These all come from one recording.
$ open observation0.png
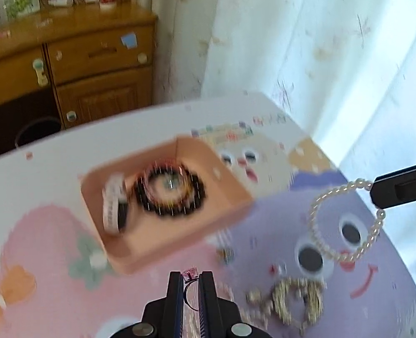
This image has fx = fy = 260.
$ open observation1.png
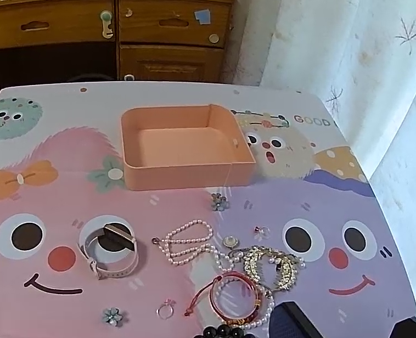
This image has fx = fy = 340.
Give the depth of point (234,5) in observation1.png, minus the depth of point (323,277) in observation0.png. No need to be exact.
69 centimetres
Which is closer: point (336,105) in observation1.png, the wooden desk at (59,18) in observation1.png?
Point (336,105) in observation1.png
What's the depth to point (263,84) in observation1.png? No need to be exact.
80 centimetres
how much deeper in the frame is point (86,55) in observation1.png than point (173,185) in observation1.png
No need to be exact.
92 centimetres
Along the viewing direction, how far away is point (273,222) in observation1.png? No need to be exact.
46 centimetres
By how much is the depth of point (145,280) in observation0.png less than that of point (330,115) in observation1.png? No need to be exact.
43 centimetres
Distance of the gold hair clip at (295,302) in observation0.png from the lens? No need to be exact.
27 centimetres
